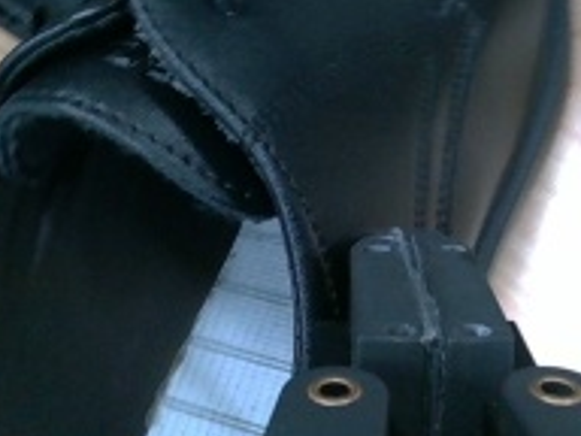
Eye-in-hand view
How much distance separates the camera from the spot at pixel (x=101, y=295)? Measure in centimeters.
Maybe 17.5 centimeters.
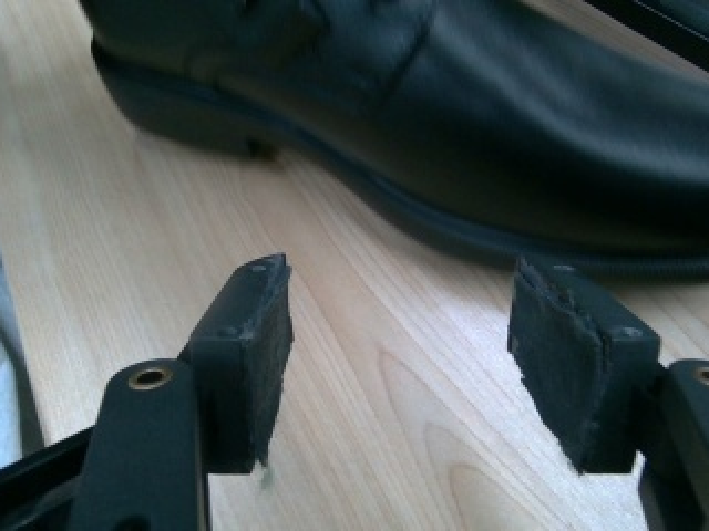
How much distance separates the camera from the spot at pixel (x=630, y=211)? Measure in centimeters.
Maybe 15.1 centimeters.
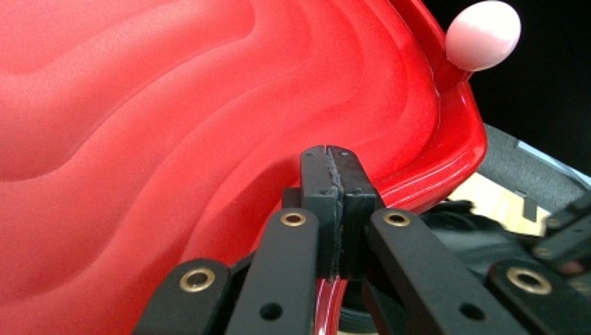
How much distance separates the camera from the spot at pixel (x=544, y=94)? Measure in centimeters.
Maybe 114.3 centimeters.
